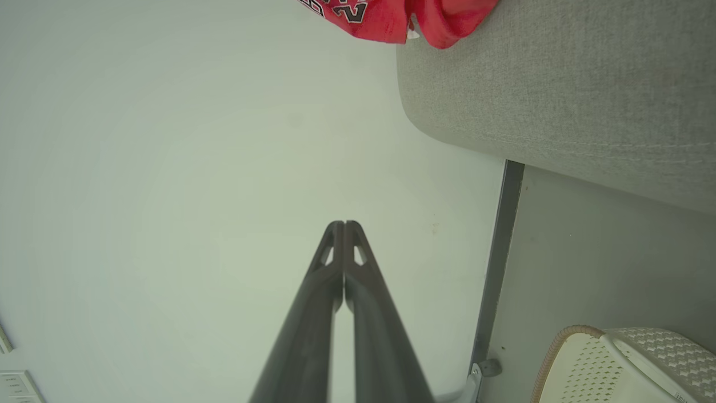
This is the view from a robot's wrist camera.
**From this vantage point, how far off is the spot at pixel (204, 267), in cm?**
approx. 64.7 cm

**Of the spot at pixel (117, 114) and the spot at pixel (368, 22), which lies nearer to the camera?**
the spot at pixel (368, 22)

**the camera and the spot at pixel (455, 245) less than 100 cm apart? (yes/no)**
yes

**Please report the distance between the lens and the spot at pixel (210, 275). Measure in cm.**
approx. 65.6 cm

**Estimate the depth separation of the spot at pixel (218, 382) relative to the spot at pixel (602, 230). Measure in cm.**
approx. 28.8 cm

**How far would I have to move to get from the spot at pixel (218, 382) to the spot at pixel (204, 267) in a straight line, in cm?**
approx. 40.0 cm

